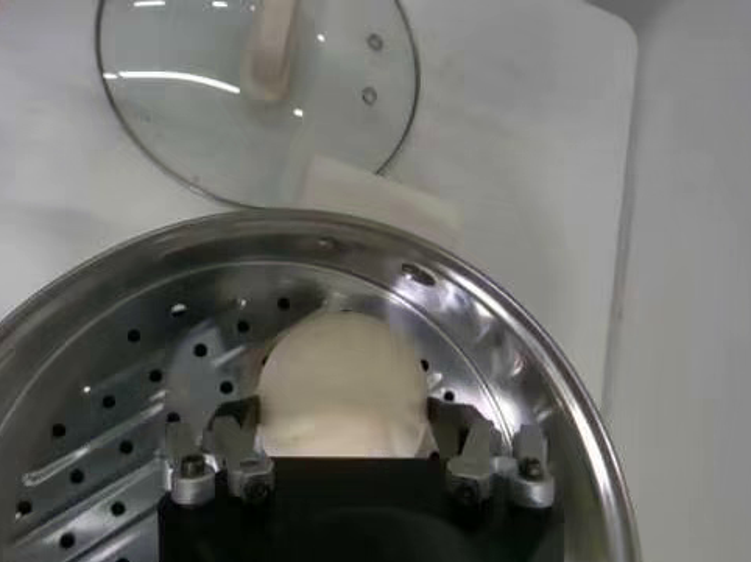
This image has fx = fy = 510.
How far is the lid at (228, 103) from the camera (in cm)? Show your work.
Actual span ≈ 26.1 cm
Edge pixels: (112, 103), (415, 103)
Span in the image = 415 − 112 = 303 px
Distance = focal length × actual span / span in the image = 510 × 26.1 / 303 = 43.9 cm
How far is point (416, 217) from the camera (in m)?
0.24
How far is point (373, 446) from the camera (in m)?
0.22
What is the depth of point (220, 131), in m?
0.43
